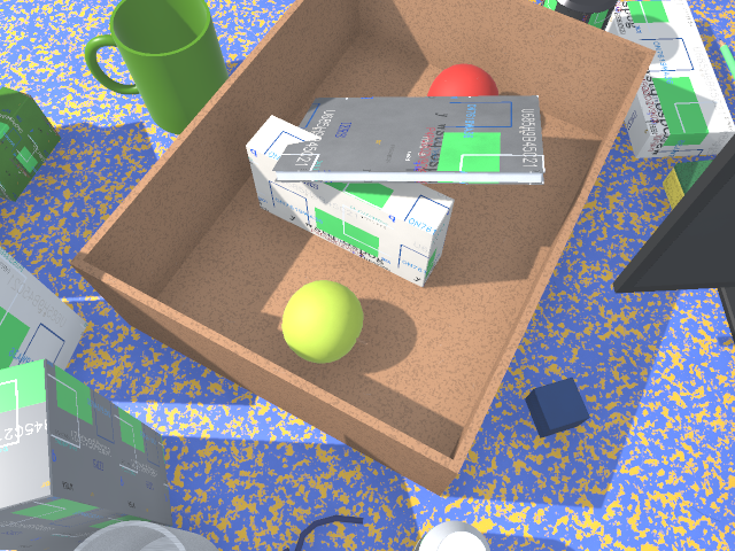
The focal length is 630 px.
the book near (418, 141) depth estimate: 50.8 centimetres
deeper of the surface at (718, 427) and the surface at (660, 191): the surface at (660, 191)
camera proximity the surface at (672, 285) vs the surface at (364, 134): the surface at (672, 285)
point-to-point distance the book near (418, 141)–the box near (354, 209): 7.5 centimetres
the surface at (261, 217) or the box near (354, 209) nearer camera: the box near (354, 209)
